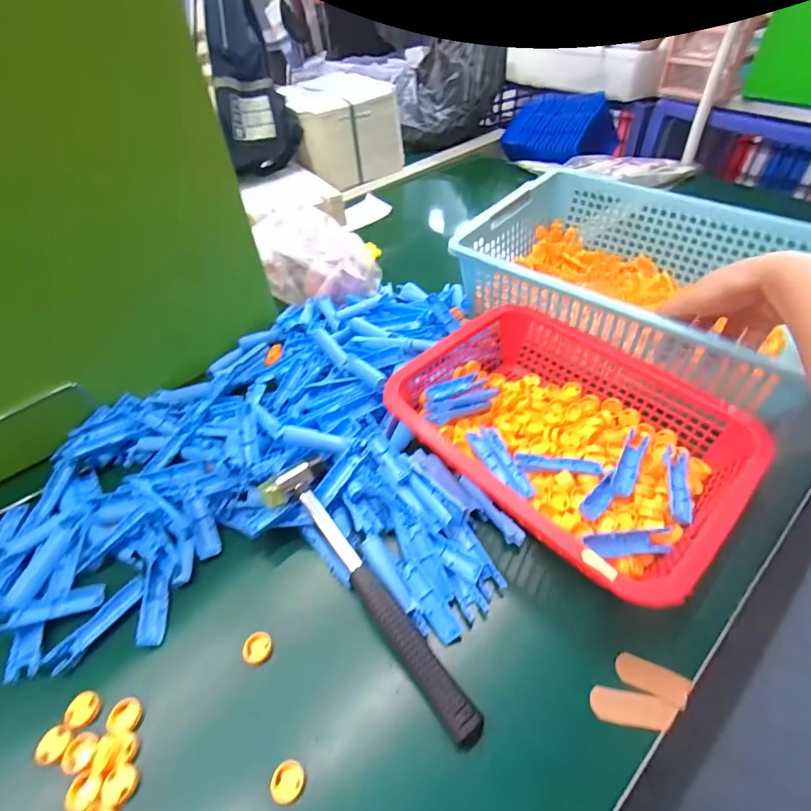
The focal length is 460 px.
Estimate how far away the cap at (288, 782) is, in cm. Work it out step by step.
Opposite edges: (288, 759), (287, 805)
Actual span ~ 3.0 cm
Span in pixels = sqrt((288 - 287)**2 + (805 - 759)**2) = 46 px
Distance from the camera = focal length * actual span / span in pixels = 460 * 3.0 / 46 = 30.0 cm
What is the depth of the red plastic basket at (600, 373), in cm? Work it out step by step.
Opposite edges: (409, 360), (721, 548)
Actual span ~ 33.5 cm
Span in pixels = sqrt((721 - 409)**2 + (548 - 360)**2) = 364 px
Distance from the camera = focal length * actual span / span in pixels = 460 * 33.5 / 364 = 42.3 cm
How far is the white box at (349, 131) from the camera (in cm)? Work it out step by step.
Opposite edges: (332, 73), (362, 184)
Actual span ~ 25.3 cm
Span in pixels = sqrt((362 - 332)**2 + (184 - 73)**2) = 115 px
Distance from the camera = focal length * actual span / span in pixels = 460 * 25.3 / 115 = 101.2 cm
